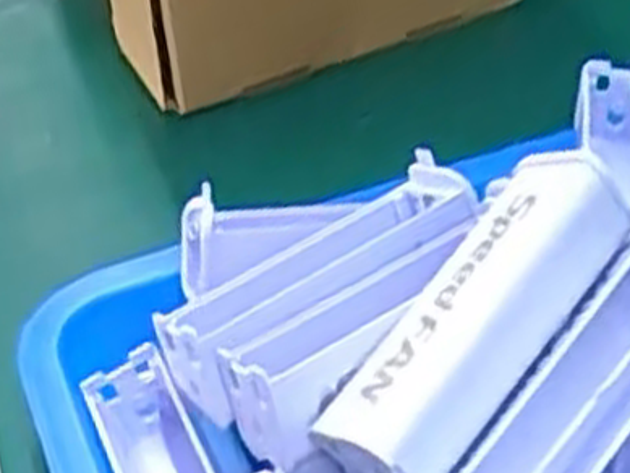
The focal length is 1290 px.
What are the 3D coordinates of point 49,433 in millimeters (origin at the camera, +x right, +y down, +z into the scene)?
(-76, 56, 366)

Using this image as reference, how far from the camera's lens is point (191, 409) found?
368 mm

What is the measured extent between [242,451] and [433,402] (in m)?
0.068

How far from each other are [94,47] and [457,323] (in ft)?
1.176

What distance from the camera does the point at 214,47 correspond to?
55.3cm

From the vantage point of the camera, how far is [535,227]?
345 millimetres

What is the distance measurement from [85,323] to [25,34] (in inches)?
12.38

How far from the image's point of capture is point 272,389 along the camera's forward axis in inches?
12.96

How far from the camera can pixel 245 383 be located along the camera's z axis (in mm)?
340

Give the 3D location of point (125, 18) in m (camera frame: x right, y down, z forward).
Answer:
(-0.088, -0.101, 0.593)

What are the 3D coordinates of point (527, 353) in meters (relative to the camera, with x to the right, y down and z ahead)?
(0.053, 0.029, 0.328)

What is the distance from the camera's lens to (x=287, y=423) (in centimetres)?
33.4

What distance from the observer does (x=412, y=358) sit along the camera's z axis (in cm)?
33.0

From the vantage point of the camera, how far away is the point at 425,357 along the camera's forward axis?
328 mm

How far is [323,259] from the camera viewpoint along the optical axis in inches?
14.85

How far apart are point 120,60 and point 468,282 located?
32.0 centimetres
